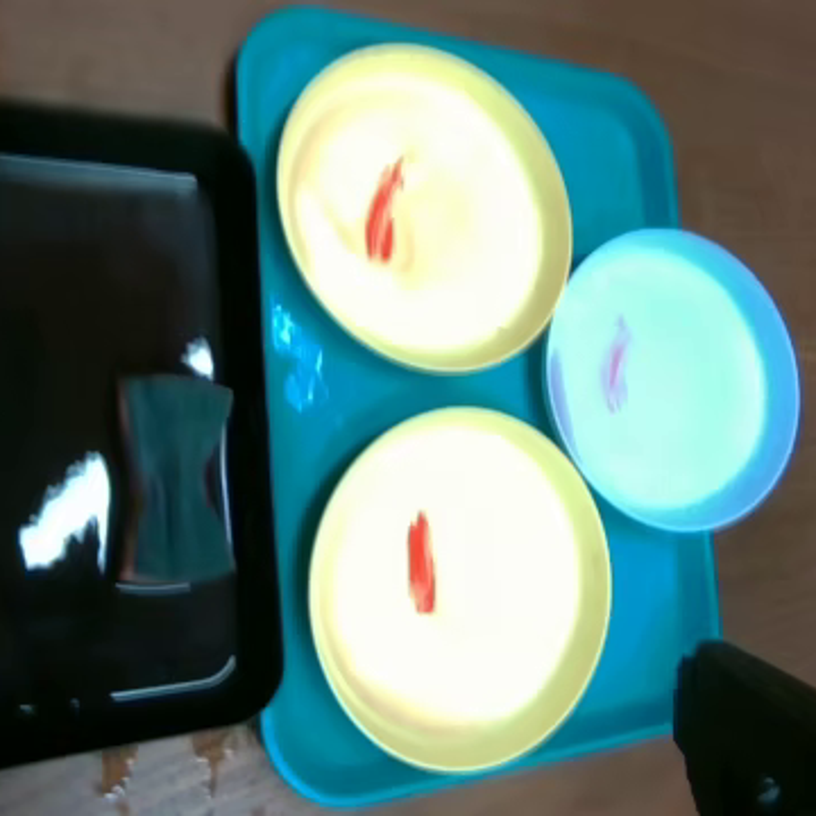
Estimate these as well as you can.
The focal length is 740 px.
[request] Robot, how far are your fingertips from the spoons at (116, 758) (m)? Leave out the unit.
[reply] No spoons visible.
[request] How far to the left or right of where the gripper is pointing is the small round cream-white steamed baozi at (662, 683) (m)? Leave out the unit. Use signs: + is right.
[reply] No small round cream-white steamed baozi visible.
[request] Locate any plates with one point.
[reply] (422, 205)
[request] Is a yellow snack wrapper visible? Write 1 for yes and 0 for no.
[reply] 0
